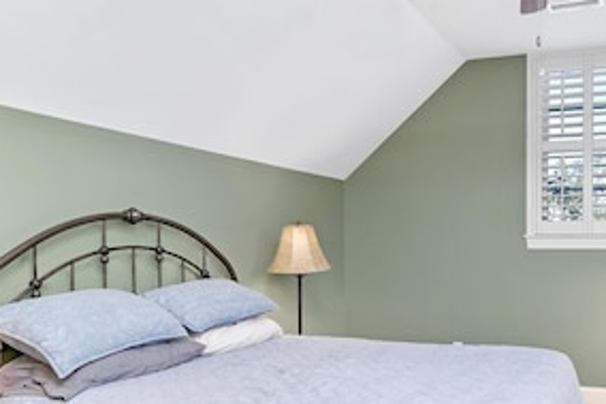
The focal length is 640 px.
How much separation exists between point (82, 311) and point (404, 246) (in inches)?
123

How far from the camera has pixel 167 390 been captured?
256cm

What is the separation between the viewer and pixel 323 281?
5.39 m

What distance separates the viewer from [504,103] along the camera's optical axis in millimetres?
5062

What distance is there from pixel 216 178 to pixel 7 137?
140 centimetres

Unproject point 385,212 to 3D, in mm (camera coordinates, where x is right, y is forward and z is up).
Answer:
(739, 5561, -97)

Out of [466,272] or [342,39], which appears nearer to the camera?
[342,39]

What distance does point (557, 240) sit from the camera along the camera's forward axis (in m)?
4.73

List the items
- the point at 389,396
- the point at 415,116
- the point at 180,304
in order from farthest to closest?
the point at 415,116 > the point at 180,304 > the point at 389,396

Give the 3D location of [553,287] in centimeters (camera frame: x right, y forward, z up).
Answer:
(200, 475, -68)

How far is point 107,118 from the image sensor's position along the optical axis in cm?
357

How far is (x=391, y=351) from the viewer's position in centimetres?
315

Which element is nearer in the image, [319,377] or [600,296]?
[319,377]

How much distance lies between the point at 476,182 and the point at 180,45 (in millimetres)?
2729

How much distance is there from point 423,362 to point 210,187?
2.01 metres

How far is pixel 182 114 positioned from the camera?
3.86 metres

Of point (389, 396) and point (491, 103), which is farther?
point (491, 103)

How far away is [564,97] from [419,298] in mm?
2052

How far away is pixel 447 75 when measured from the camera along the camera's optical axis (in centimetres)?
527

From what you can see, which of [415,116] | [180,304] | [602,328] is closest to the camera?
[180,304]

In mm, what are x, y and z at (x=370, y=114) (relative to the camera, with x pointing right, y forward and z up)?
(554, 5057, 678)

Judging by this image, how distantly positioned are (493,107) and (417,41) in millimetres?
1011

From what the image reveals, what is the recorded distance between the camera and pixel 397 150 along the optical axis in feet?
18.1
